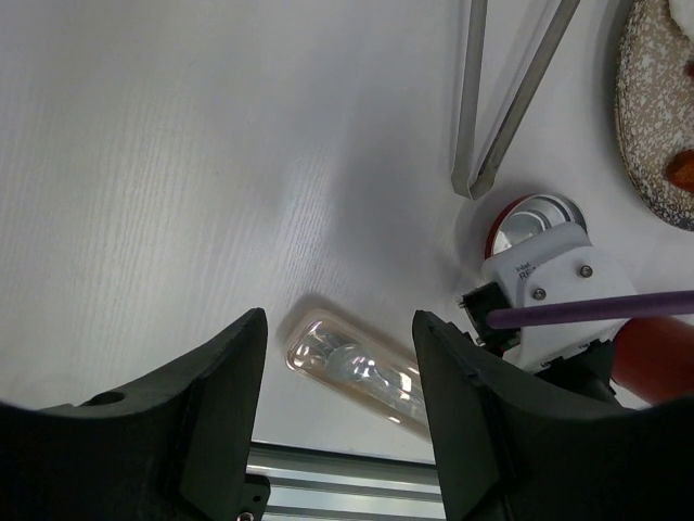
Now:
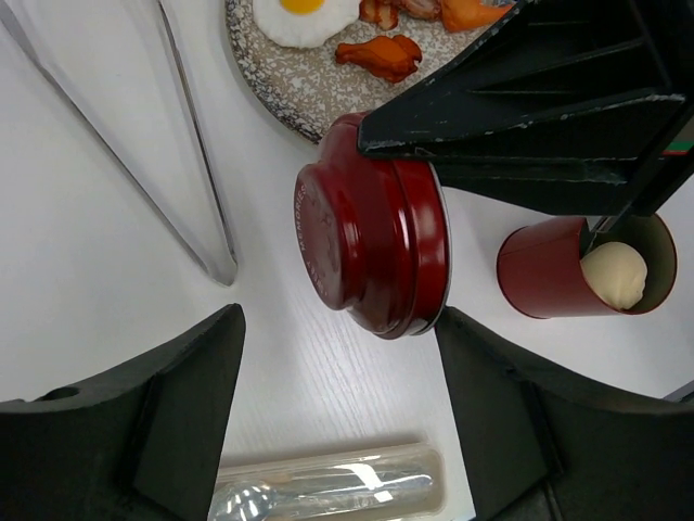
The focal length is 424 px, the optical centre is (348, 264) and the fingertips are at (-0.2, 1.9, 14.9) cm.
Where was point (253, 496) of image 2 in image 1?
[370, 366]
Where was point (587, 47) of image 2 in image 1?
out of view
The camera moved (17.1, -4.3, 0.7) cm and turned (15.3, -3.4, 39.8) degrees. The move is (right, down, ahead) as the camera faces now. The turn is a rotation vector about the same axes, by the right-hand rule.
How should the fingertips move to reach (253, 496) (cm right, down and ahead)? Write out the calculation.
In image 1: (370, 366)
Lens distortion: small
Without the rotation = (370, 366) rotated by (-15.3, 3.4, -39.8) degrees = (504, 436)
Shift in x = 504 - 253 = 251 px
Pixels from centre = 504 - 348 = 156 px
Depth = (focal length * move right - pixels from centre * move ahead) / shift = (424 * 17.1 - 156 * 0.7) / 251 = (7250.4 - 109.2) / 251 = 7141.2 / 251 = 28.5 cm
Right of the camera: about -6.5 cm
Down from the camera: about 15.8 cm
Offset = (right, down, depth) - fingertips = (-6.5, 15.8, 28.5) - (-0.2, 1.9, 14.9) = (-6.3, 13.9, 13.6) cm
Would the fingertips close on that exact spot? no
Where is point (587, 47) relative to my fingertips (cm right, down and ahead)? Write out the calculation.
In image 1: out of view, so can't triangulate
Depth: about 13.0 cm
Right of the camera: about 7.4 cm
Down from the camera: about -6.8 cm
Offset = (right, down, depth) - fingertips = (7.4, -6.8, 13.0) - (-0.2, 1.9, 14.9) = (7.6, -8.7, -1.9) cm
Would the fingertips close on that exact spot? no
